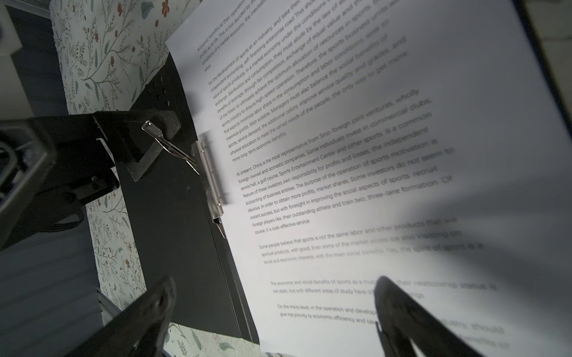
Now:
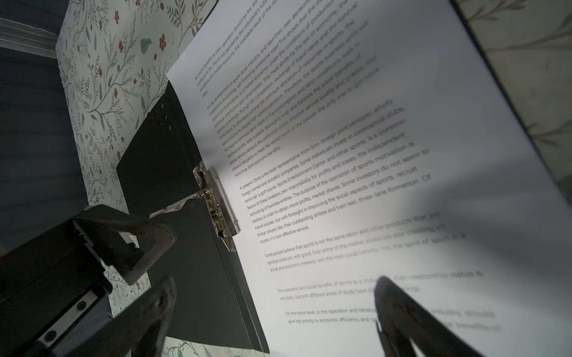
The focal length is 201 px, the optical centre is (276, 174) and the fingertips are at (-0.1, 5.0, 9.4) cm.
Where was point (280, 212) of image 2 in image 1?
[280, 203]
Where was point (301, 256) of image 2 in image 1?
[298, 250]
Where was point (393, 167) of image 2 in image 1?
[410, 165]
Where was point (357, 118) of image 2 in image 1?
[375, 107]
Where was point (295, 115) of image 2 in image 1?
[305, 99]
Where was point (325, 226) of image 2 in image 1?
[327, 221]
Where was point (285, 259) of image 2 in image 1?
[281, 252]
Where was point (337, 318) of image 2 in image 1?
[331, 316]
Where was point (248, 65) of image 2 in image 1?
[258, 39]
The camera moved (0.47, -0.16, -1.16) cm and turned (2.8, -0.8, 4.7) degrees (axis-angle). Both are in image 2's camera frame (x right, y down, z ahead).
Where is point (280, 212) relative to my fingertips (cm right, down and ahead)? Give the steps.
In image 1: (280, 203)
Lens distortion: small
Corrected for the turn = (280, 203) rotated by (-2.8, 0.8, -4.7) degrees = (286, 213)
Disparity in x = 286 - 280 = 6 px, too small to triangulate
Estimated depth ≈ 17.8 cm
Right of the camera ≈ 0.4 cm
Down from the camera ≈ 3.2 cm
From the fingertips = (right, down, depth) - fingertips = (0.4, 3.2, 17.8) - (-0.1, 5.0, 9.4) = (0.5, -1.8, 8.4) cm
Would closing now pinch that exact spot? no
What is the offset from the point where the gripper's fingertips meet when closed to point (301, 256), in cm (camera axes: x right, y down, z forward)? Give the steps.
In image 1: (298, 250)
Lens distortion: small
Corrected for the turn = (298, 250) rotated by (-2.8, 0.8, -4.7) degrees = (308, 259)
Disparity in x = 308 - 301 = 7 px, too small to triangulate
Estimated depth ≈ 17.1 cm
Right of the camera ≈ 2.1 cm
Down from the camera ≈ 6.6 cm
From the fingertips = (right, down, depth) - fingertips = (2.1, 6.6, 17.1) - (-0.1, 5.0, 9.4) = (2.2, 1.6, 7.7) cm
Would closing now pinch that exact spot? no
